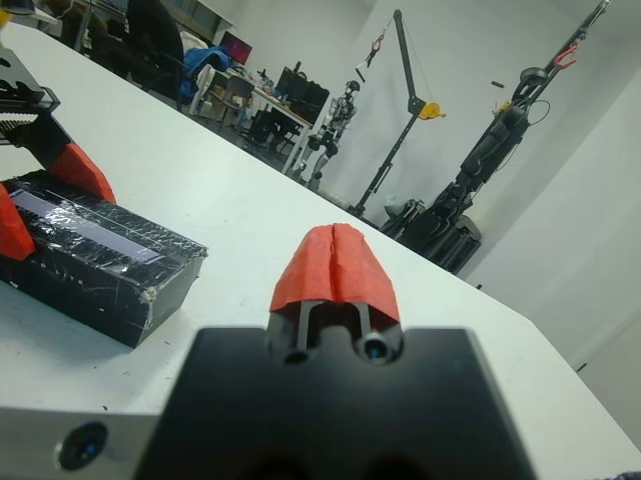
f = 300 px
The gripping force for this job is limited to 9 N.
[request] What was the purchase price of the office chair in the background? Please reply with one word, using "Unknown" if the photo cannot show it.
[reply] Unknown
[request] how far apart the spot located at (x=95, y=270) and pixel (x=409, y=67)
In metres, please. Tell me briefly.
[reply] Best guess: 3.29 m.
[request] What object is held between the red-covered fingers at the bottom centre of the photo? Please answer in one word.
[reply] Nothing
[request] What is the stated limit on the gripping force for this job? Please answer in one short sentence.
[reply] The gripping force is limited to 9 N.
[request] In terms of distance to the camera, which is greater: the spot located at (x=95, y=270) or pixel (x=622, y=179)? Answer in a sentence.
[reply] That's pixel (x=622, y=179).
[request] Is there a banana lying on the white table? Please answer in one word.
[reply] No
